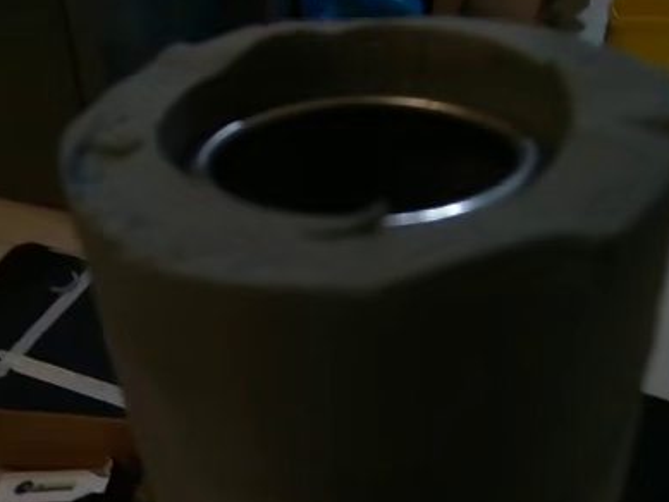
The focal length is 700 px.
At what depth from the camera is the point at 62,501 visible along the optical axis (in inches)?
31.69

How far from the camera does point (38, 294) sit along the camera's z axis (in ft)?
4.130

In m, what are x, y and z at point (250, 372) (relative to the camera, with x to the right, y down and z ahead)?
(-0.007, 0.011, 0.062)

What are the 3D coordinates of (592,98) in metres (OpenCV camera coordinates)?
(0.027, -0.016, 0.077)

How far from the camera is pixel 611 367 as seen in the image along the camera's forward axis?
0.225 ft

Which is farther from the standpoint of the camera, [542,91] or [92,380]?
[92,380]

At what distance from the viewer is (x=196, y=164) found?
82 millimetres

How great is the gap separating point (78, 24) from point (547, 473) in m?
1.263

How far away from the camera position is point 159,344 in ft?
0.209

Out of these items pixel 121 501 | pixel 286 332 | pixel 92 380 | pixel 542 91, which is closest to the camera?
pixel 286 332

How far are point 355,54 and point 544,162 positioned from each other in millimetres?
31

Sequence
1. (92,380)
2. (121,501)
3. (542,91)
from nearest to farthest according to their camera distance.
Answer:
1. (542,91)
2. (121,501)
3. (92,380)

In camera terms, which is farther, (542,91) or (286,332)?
(542,91)

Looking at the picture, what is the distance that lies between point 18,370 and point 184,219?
1.183m

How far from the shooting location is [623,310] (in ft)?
0.214

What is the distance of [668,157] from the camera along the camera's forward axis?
2.70 inches

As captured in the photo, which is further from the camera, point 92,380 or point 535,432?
point 92,380

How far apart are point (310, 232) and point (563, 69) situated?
0.039 m

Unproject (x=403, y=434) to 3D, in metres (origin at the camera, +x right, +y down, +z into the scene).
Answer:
(0.006, 0.017, 0.065)

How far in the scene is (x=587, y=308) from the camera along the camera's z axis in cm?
6.3

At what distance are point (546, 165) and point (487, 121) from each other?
0.052 ft

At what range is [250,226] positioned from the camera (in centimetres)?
6.2

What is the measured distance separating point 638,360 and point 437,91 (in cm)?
4.0
